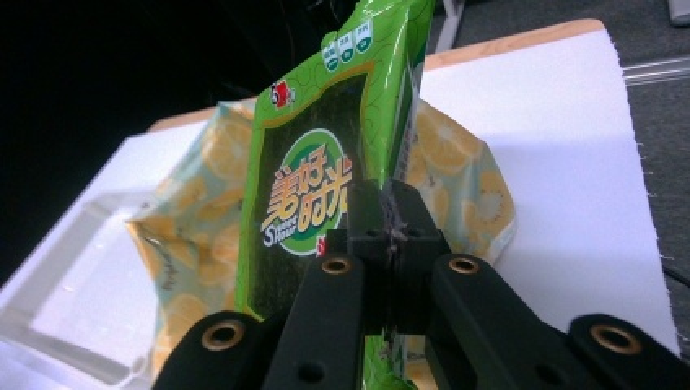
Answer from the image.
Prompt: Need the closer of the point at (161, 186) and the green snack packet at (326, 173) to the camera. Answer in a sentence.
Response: Comparing the point at (161, 186) and the green snack packet at (326, 173), the smaller distance from the camera belongs to the green snack packet at (326, 173).

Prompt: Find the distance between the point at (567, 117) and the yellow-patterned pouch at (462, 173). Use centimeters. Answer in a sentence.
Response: The 3D distance between the point at (567, 117) and the yellow-patterned pouch at (462, 173) comes to 13.6 cm.

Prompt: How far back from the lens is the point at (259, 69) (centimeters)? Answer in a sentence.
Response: The point at (259, 69) has a depth from the camera of 167.1 cm.

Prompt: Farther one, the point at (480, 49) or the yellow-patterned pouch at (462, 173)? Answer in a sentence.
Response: Between the point at (480, 49) and the yellow-patterned pouch at (462, 173), the greater distance from the camera belongs to the point at (480, 49).

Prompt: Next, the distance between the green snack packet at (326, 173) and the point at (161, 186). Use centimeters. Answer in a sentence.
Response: The vector from the green snack packet at (326, 173) to the point at (161, 186) has a length of 16.4 cm.

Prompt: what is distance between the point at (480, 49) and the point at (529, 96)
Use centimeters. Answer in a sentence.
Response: The distance of the point at (480, 49) from the point at (529, 96) is about 13.0 cm.

